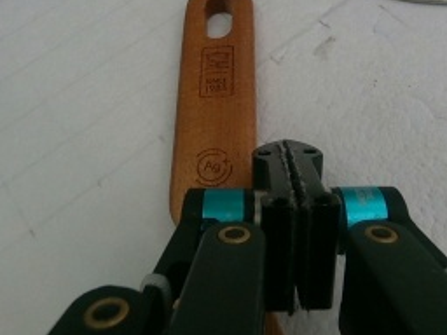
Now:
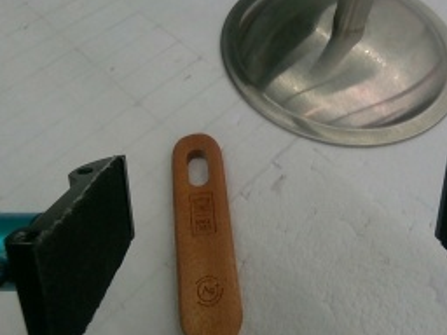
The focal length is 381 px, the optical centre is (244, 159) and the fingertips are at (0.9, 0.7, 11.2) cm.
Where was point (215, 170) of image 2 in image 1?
[242, 20]
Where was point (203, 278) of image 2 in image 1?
[207, 150]
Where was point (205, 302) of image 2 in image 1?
[206, 181]
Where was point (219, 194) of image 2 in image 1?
[243, 49]
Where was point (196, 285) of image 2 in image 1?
[196, 159]
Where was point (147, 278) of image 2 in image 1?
[135, 152]
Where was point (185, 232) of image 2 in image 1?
[191, 93]
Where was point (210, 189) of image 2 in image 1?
[231, 42]
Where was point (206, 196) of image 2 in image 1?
[225, 50]
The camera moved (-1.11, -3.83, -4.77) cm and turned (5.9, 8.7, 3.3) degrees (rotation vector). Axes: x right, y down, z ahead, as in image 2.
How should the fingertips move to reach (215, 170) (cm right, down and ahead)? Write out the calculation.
Match in image 1: (242, 20)
Lens distortion: small
Corrected for the turn = (242, 20) rotated by (-5.9, -8.7, -3.3) degrees = (178, 63)
Shift in y = 63 - 170 = -107 px
Pixels from centre = 63 - 159 = -96 px
Depth = (focal length × move down - pixels from centre × move ahead) / shift = (381 × (-3.83) - (-96) × (-4.77)) / (-107) = (-1459.23 - 457.92) / (-107) = -1917.15 / (-107) = 17.9 cm
Right of the camera = (x - centre x) × depth / focal length = (215 - 244) × 17.9 / 381 = -1.4 cm
Down from the camera = (y - centre y) × depth / focal length = (170 - 159) × 17.9 / 381 = 0.5 cm
From the fingertips = (right, down, depth) - fingertips = (-1.4, 0.5, 17.9) - (0.9, 0.7, 11.2) = (-2.3, -0.2, 6.7) cm
Between the fingers? no
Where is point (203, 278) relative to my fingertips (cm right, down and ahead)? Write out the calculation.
Match in image 1: (207, 150)
Lens distortion: small
Corrected for the turn = (207, 150) rotated by (-5.9, -8.7, -3.3) degrees = (148, 194)
Shift in y = 194 - 278 = -84 px
Pixels from centre = 194 - 159 = 35 px
Depth = (focal length × move down - pixels from centre × move ahead) / shift = (381 × (-3.83) - 35 × (-4.77)) / (-84) = (-1459.23 - (-166.95)) / (-84) = -1292.28 / (-84) = 15.4 cm
Right of the camera = (x - centre x) × depth / focal length = (203 - 244) × 15.4 / 381 = -1.7 cm
Down from the camera = (y - centre y) × depth / focal length = (278 - 159) × 15.4 / 381 = 4.8 cm
From the fingertips = (right, down, depth) - fingertips = (-1.7, 4.8, 15.4) - (0.9, 0.7, 11.2) = (-2.6, 4.1, 4.2) cm
Between the fingers? no
